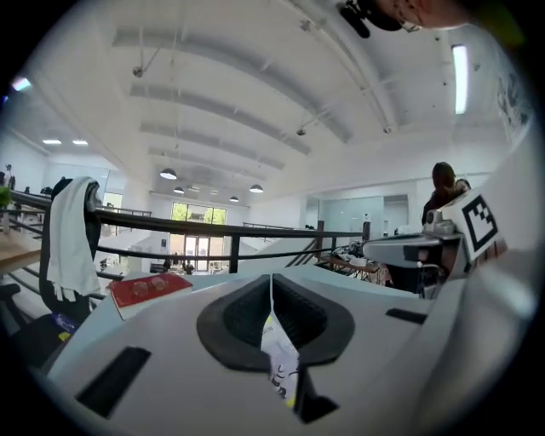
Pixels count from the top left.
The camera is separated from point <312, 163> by 483 centimetres.
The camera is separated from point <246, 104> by 264 centimetres.
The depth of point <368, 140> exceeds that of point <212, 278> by 260 centimetres.
